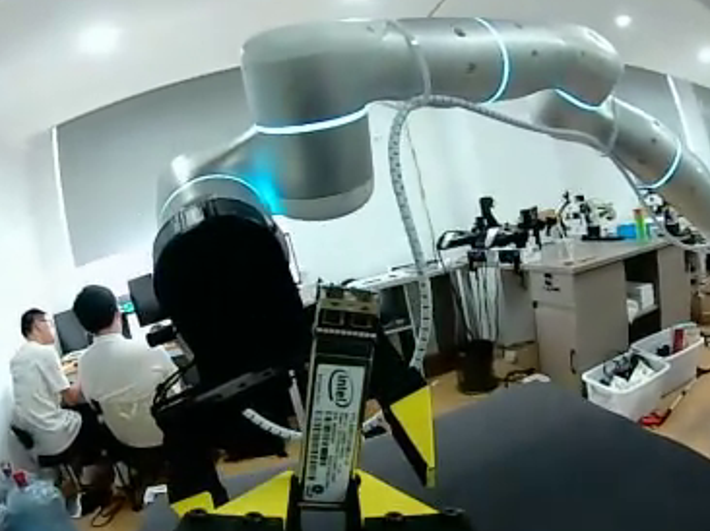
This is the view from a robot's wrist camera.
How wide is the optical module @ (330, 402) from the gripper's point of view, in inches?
It's about 0.6 in across.

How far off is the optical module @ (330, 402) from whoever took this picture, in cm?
10.6 cm.

